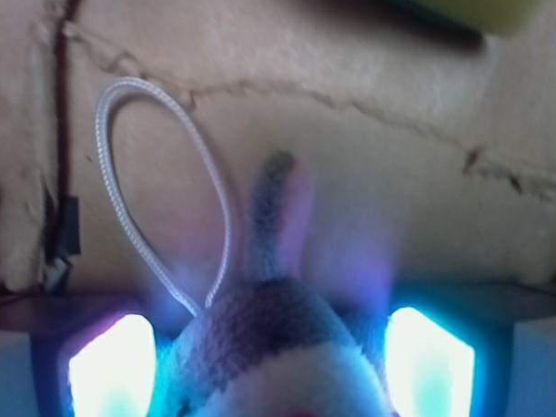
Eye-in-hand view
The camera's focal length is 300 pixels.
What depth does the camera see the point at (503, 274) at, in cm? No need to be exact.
About 6 cm.
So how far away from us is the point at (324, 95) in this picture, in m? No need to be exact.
Approximately 0.06 m.
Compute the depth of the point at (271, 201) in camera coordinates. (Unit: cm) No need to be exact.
Somewhere near 6 cm.
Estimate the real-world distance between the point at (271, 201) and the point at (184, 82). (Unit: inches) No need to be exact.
It comes to 1 in.
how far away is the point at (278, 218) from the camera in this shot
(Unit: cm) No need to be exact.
It's roughly 6 cm from the lens.
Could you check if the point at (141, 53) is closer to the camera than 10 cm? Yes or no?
Yes.
